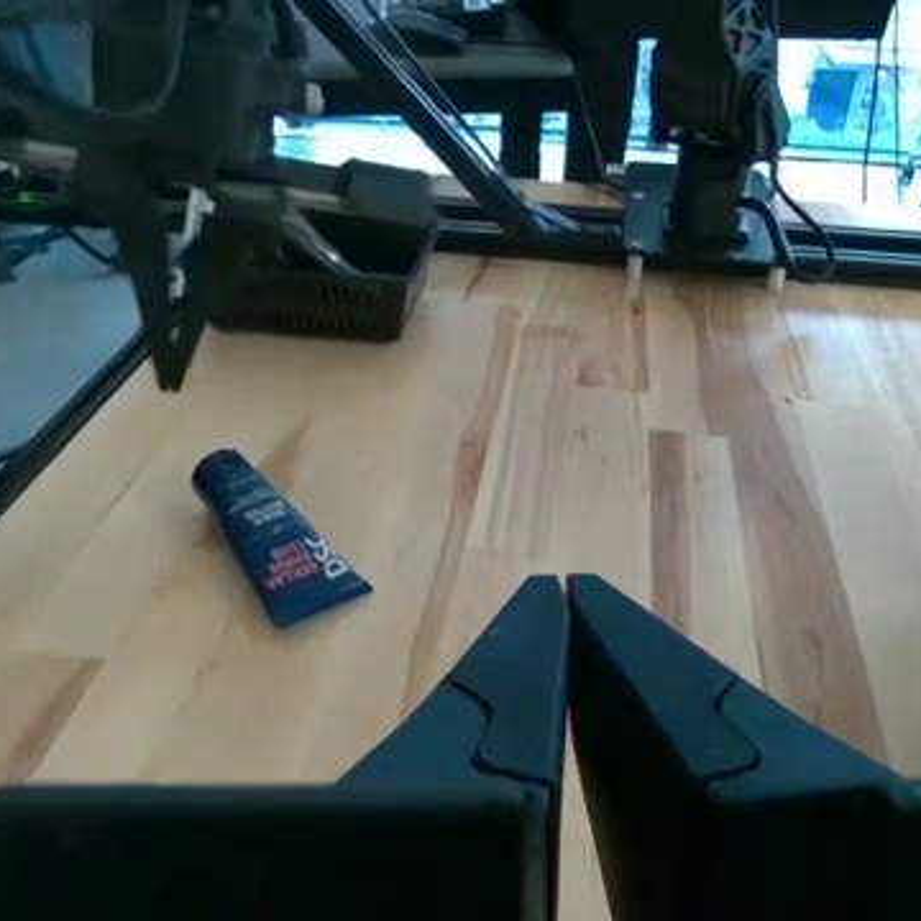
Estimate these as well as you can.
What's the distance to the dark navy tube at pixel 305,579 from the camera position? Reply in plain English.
Roughly 35.8 cm from the viewpoint.

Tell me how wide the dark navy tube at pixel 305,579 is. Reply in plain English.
It measures about 3.4 cm.

